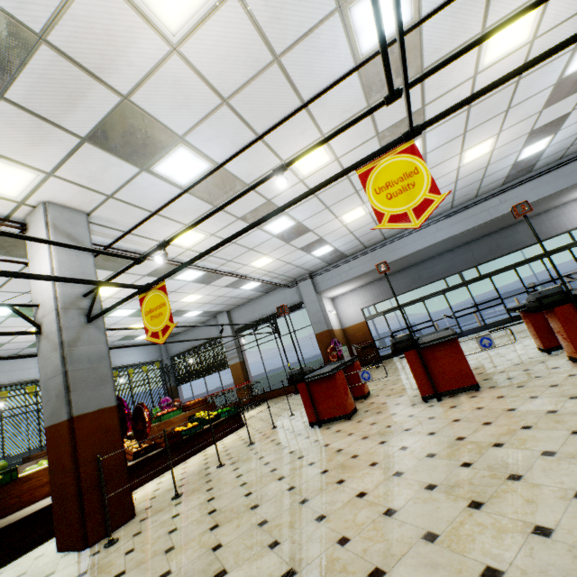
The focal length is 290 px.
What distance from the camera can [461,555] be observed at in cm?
168

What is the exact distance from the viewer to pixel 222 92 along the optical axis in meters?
3.92

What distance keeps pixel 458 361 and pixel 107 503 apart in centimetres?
556

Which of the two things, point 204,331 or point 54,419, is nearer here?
point 54,419

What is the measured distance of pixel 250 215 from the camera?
23.3 feet

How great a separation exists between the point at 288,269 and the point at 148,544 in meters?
9.76

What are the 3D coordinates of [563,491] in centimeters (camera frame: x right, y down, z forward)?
(182, 134, 191)

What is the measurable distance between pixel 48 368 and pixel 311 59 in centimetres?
570

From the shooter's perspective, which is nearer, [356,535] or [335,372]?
[356,535]

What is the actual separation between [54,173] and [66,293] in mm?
1792

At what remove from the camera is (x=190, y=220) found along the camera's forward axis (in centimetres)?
653

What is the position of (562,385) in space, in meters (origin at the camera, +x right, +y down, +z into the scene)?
(3.54, 1.25, 3.73)

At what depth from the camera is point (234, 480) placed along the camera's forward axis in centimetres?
421

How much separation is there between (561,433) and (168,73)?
18.4ft

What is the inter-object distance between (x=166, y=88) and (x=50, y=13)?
3.83 ft

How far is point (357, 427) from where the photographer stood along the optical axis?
4.82m

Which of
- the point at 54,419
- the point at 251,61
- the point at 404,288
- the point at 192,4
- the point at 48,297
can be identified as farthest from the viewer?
the point at 404,288

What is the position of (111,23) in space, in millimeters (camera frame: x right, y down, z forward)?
(-1771, -2646, 2885)

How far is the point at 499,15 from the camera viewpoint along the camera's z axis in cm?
413

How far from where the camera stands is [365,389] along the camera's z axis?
275 inches

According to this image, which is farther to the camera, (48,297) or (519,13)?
(48,297)

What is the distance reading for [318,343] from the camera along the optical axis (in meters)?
13.1

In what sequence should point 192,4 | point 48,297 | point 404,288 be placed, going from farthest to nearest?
point 404,288
point 48,297
point 192,4
